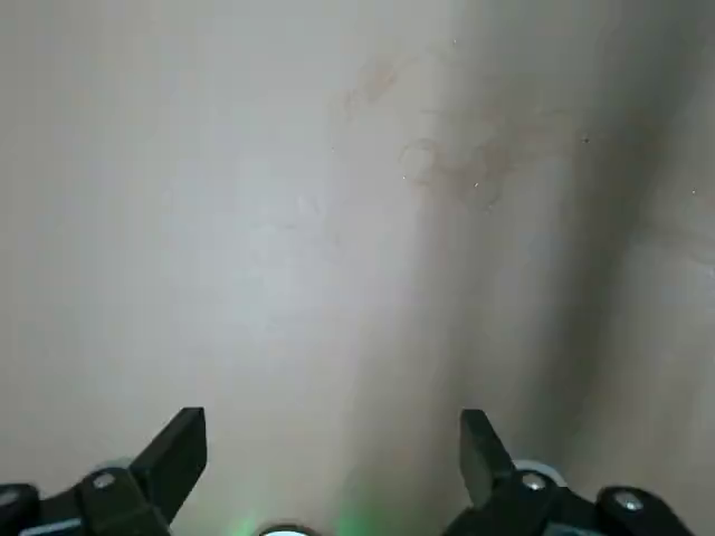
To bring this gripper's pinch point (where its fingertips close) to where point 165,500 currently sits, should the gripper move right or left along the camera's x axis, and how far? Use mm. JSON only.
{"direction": "left", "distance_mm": 43}

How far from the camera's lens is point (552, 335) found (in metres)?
0.580

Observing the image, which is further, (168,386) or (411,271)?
(168,386)

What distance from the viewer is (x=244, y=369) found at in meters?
0.612

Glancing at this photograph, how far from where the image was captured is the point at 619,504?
0.088 m

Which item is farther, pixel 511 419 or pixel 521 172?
pixel 511 419

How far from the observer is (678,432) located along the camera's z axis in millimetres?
613

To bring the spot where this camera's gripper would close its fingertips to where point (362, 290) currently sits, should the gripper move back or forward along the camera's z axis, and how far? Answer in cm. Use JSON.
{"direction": "forward", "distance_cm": 41.7}

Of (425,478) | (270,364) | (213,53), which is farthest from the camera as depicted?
(425,478)

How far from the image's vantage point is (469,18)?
480mm

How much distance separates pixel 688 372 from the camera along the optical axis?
0.587 metres

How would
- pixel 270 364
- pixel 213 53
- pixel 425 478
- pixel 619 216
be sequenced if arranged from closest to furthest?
pixel 213 53, pixel 619 216, pixel 270 364, pixel 425 478

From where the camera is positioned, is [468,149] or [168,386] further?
[168,386]

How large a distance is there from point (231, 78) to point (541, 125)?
0.369m

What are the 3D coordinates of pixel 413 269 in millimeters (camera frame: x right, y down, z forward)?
(70, -6, 563)

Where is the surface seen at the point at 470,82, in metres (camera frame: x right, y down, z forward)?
(0.129, -0.222, 0.498)

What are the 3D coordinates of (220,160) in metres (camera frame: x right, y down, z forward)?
(-0.171, -0.141, 0.534)

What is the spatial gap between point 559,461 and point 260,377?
0.453 metres

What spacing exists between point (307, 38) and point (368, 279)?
29.6cm

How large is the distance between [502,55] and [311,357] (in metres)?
0.446

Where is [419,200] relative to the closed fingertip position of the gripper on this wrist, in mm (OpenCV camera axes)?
(83, -142, 382)

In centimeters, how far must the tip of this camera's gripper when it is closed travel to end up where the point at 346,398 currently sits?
47.9

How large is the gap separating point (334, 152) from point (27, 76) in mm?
377

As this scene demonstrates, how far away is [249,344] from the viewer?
1.972 ft

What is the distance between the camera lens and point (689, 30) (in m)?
0.475

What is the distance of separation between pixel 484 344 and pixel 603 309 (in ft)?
0.530

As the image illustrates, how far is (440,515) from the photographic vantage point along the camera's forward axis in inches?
26.27
